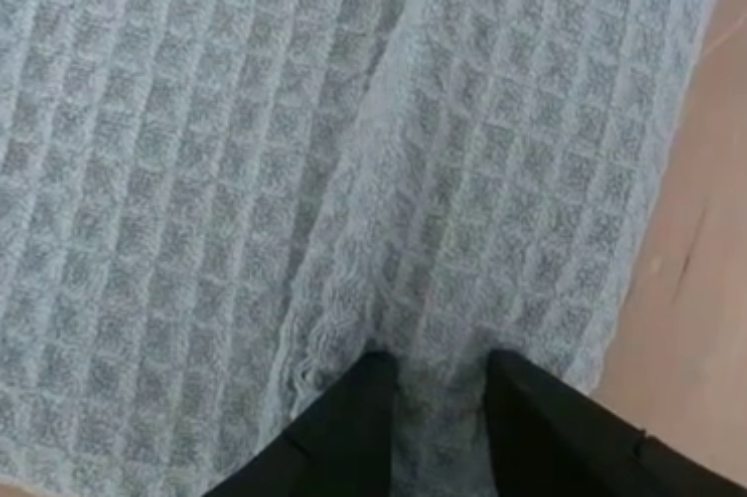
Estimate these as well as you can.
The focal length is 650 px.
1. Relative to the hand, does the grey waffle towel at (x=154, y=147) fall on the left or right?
left
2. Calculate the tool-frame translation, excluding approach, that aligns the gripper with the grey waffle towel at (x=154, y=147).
4.6 cm to the left, 3.8 cm up
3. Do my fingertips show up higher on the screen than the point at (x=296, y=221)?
no
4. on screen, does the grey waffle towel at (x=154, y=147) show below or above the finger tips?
above
